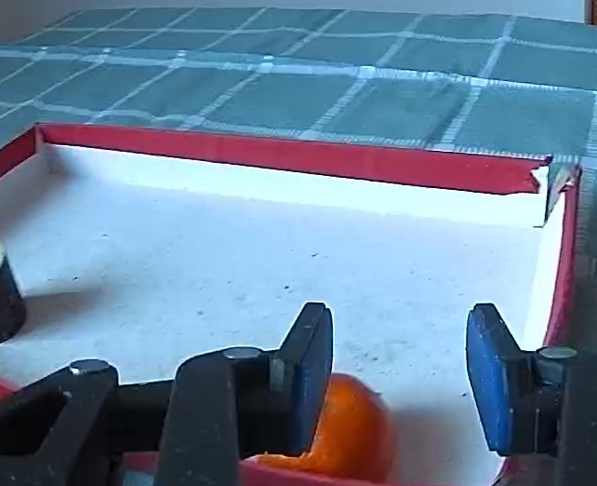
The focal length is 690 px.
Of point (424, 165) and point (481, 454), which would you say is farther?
point (424, 165)

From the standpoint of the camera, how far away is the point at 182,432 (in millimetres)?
78

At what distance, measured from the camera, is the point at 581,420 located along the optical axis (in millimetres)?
75

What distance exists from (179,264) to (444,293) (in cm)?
12.6

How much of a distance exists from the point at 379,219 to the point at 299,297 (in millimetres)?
66

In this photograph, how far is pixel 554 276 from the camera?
263mm

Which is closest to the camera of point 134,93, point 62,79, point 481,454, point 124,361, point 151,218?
point 481,454

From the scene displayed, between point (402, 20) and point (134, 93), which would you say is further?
point (402, 20)

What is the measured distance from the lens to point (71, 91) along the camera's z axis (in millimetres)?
570

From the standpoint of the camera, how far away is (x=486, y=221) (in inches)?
12.91

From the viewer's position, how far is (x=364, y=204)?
13.78 inches

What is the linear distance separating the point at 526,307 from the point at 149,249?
0.18m

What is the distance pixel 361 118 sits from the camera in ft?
1.51

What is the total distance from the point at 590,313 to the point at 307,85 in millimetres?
312

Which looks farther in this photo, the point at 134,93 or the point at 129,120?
the point at 134,93

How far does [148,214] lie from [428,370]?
18.3 centimetres

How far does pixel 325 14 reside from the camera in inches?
26.90

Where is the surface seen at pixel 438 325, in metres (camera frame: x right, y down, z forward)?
(0.056, 0.034, 0.279)

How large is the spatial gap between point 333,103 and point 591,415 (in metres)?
0.43

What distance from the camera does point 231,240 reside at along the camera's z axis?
13.58 inches

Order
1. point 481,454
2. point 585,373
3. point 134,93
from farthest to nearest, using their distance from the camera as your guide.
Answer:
1. point 134,93
2. point 481,454
3. point 585,373

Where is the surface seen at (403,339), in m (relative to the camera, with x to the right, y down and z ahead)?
(0.041, 0.039, 0.275)

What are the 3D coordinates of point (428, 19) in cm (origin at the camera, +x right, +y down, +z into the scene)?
(12.1, -21.1, 62.6)
